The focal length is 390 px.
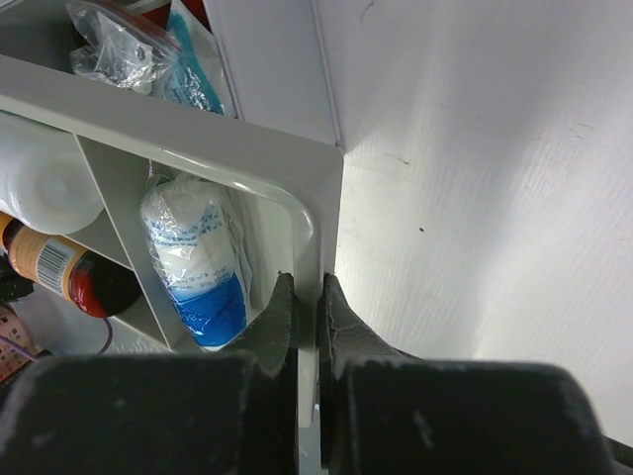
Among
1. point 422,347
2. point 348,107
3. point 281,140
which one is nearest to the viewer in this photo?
point 281,140

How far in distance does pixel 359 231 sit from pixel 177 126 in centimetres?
25.4

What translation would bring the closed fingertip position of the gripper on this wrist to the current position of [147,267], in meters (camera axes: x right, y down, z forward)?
(-0.075, -0.004, 0.027)

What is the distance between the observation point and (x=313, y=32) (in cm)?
27.1

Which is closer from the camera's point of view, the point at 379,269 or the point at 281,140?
the point at 281,140

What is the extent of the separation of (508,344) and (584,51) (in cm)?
24.2

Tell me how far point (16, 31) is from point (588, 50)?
0.402 metres

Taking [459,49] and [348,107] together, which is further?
[348,107]

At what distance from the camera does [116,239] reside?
18.5cm

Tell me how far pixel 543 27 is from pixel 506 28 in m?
0.020

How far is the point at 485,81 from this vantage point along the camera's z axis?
253 millimetres

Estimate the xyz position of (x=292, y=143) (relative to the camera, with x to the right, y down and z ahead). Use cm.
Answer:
(-0.7, -2.9, 11.8)

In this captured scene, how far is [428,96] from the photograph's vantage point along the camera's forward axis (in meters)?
0.273

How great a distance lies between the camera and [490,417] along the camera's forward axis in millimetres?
32

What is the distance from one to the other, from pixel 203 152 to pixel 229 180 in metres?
0.013

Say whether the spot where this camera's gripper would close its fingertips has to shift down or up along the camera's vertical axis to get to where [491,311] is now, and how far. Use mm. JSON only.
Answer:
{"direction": "down", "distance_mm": 47}

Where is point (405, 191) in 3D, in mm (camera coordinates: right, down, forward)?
(73, -39, 318)

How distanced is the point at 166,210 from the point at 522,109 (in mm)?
232

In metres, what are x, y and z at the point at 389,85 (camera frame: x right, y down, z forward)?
(0.053, -0.112, 0.281)

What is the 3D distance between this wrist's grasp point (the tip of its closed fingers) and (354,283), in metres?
0.250

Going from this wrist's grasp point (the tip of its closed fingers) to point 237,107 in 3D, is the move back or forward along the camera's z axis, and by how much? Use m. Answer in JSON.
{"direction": "forward", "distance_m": 0.057}

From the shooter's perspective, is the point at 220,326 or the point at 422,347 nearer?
the point at 220,326

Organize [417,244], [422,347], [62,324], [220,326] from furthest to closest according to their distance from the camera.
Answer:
[62,324], [422,347], [417,244], [220,326]

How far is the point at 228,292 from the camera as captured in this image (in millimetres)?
170

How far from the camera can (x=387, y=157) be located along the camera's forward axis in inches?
12.21

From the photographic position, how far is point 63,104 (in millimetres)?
127

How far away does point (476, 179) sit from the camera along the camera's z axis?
287 mm
